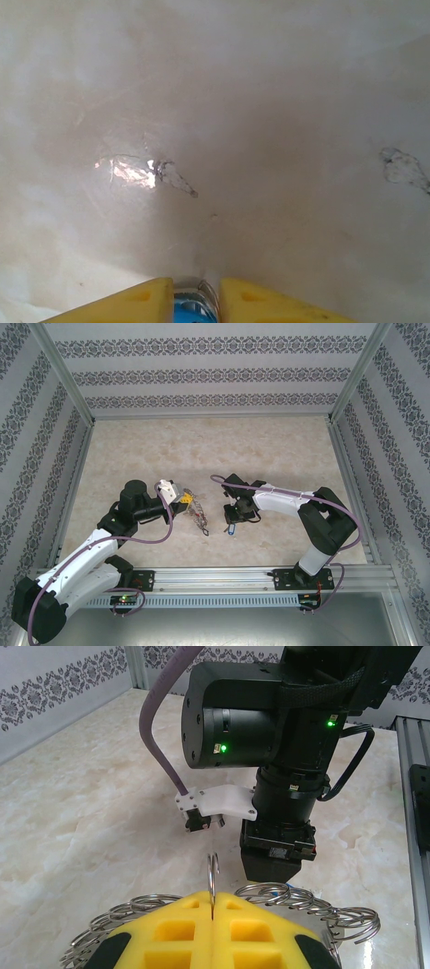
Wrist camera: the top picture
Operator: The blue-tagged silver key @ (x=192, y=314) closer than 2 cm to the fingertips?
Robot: Yes
